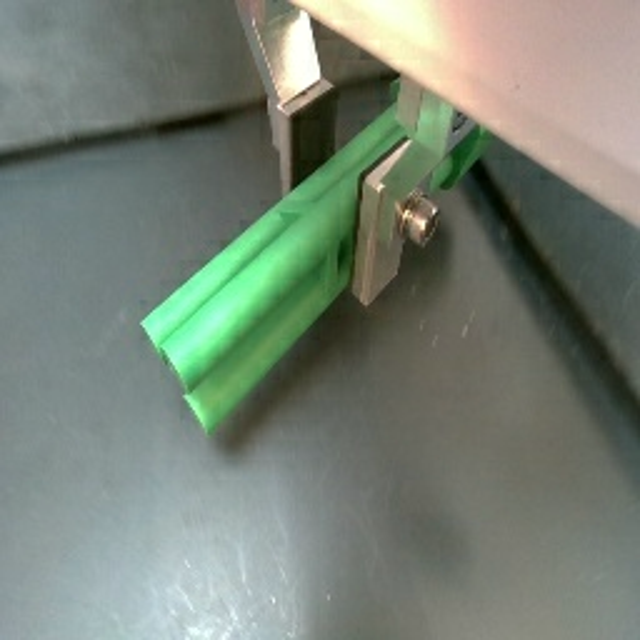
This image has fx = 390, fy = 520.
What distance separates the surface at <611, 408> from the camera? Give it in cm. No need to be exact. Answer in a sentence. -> Seen from the camera, the surface at <611, 408> lies at a depth of 14 centimeters.
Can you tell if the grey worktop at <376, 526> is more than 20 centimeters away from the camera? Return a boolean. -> false
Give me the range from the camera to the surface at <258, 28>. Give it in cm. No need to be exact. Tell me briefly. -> The depth at the surface at <258, 28> is 12 centimeters.
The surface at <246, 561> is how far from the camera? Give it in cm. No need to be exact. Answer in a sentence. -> In camera coordinates, the surface at <246, 561> has a depth of 12 centimeters.
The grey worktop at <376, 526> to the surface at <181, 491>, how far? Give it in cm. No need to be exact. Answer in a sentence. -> The Euclidean distance from the grey worktop at <376, 526> to the surface at <181, 491> measures 6 centimeters.
